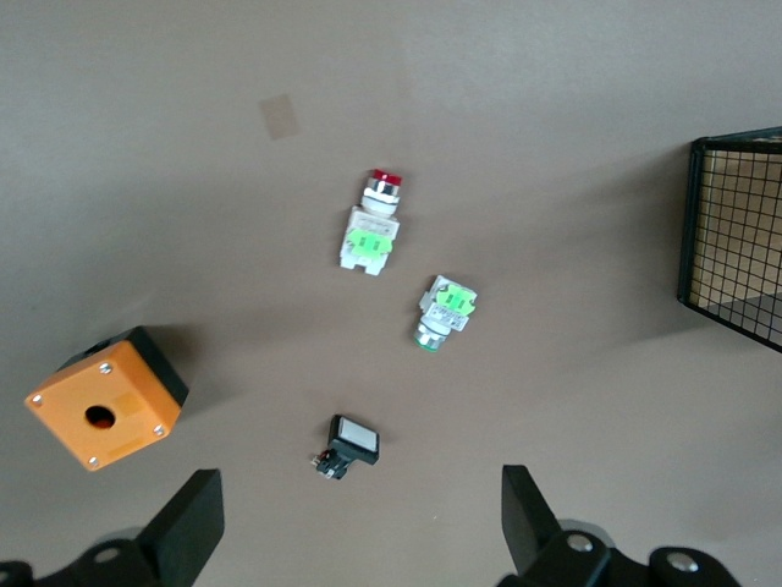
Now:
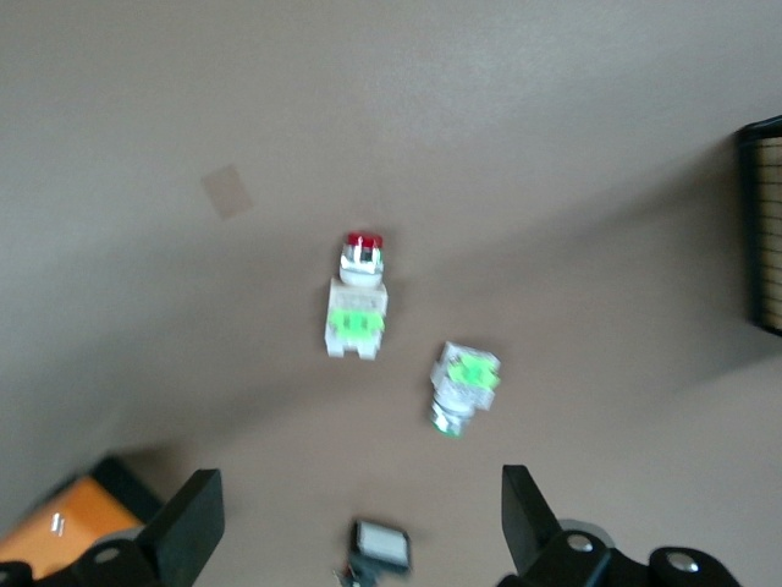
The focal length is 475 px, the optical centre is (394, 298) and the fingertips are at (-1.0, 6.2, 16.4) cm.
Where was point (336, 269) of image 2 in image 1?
[358, 199]
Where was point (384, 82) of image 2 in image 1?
[423, 48]
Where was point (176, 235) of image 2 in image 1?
[230, 147]
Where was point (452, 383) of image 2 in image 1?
[438, 308]
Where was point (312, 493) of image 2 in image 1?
[305, 386]
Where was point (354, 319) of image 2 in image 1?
[369, 240]
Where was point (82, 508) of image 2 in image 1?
[122, 360]
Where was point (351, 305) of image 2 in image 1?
[368, 227]
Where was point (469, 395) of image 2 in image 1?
[451, 321]
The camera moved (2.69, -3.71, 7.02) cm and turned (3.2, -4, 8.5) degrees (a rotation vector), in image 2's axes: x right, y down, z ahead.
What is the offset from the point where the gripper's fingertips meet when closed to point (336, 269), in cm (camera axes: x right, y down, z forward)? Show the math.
Same point in image 1: (358, 199)
Lens distortion: small
Corrected for the turn = (358, 199) rotated by (-3.2, 4, -8.5) degrees = (379, 230)
Disparity in x = 379 − 336 = 43 px
Pixels from centre = 379 − 394 = -15 px
Depth = (focal length × move right − pixels from centre × move ahead) / disparity = (475 × 2.69 − (-15) × 7.02) / 43 = (1277.75 − (-105.3)) / 43 = 1383.05 / 43 = 32.2 cm
Right of the camera = (x − centre x) × depth / focal length = (336 − 394) × 32.2 / 475 = -3.9 cm
Down from the camera = (y − centre y) × depth / focal length = (269 − 298) × 32.2 / 475 = -2.0 cm
From the fingertips = (right, down, depth) − fingertips = (-3.9, -2.0, 32.2) − (-1.0, 6.2, 16.4) = (-2.9, -8.2, 15.8) cm
Would the fingertips close on that exact spot? no
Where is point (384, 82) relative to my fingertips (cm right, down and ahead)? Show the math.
Same point in image 1: (423, 48)
Lens distortion: small
Corrected for the turn = (423, 48) rotated by (-3.2, 4, -8.5) degrees = (421, 76)
Disparity in x = 421 − 384 = 37 px
Pixels from centre = 421 − 394 = 27 px
Depth = (focal length × move right − pixels from centre × move ahead) / disparity = (475 × 2.69 − 27 × 7.02) / 37 = (1277.75 − 189.54) / 37 = 1088.21 / 37 = 29.4 cm
Right of the camera = (x − centre x) × depth / focal length = (384 − 394) × 29.4 / 475 = -0.6 cm
Down from the camera = (y − centre y) × depth / focal length = (82 − 298) × 29.4 / 475 = -13.4 cm
From the fingertips = (right, down, depth) − fingertips = (-0.6, -13.4, 29.4) − (-1.0, 6.2, 16.4) = (0.4, -19.6, 13.0) cm
Would the fingertips close on that exact spot? no
